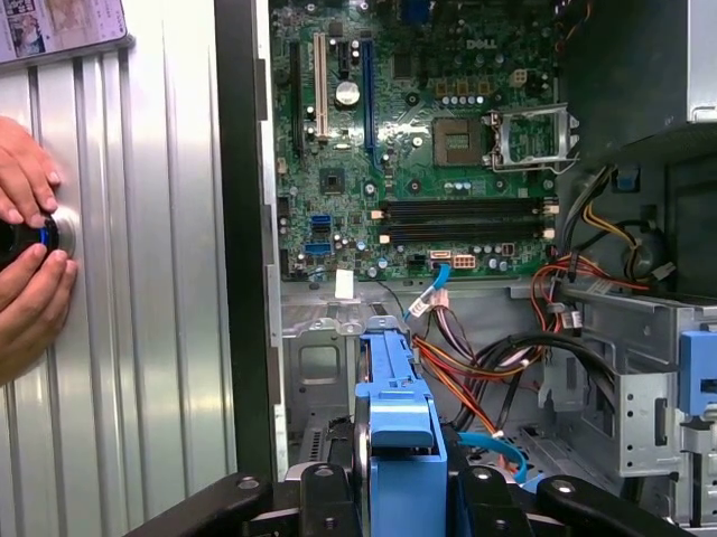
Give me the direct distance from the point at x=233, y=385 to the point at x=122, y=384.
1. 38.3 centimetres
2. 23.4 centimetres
2. 23.4 centimetres
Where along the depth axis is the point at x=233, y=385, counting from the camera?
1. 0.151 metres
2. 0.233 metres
2. 0.233 metres
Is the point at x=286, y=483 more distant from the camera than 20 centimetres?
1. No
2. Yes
1. No
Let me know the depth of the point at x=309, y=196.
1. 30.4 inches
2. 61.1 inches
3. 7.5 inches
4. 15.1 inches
4. 15.1 inches
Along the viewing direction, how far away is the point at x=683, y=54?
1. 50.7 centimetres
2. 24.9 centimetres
2. 24.9 centimetres
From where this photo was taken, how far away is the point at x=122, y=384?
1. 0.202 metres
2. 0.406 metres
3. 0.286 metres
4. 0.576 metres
2. 0.406 metres
